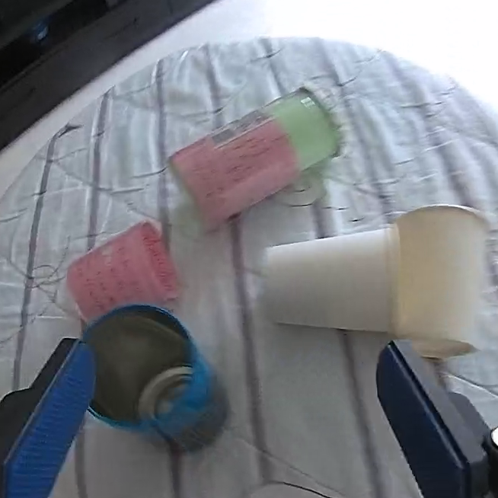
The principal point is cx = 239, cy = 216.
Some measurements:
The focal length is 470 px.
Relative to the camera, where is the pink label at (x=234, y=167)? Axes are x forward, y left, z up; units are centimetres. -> (34.5, -0.1, 4.4)
